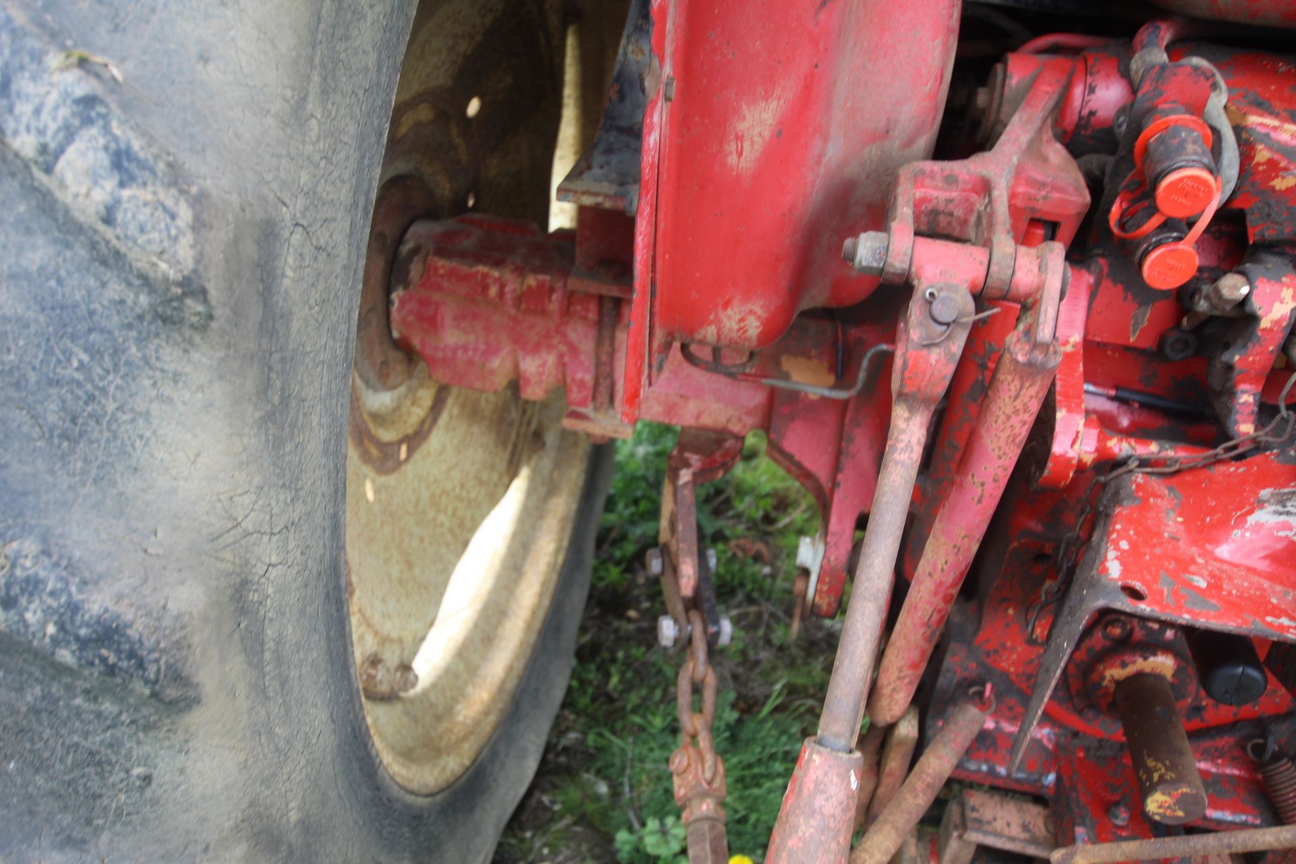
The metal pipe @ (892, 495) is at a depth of 94.5cm.
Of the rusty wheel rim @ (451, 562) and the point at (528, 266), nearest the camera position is the point at (528, 266).
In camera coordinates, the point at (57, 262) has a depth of 72.9cm.
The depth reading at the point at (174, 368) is 75.8cm.
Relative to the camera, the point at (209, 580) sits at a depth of 79.6cm.
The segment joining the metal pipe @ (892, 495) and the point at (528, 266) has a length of 39.6cm.
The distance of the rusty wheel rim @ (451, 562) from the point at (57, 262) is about 73.4cm.
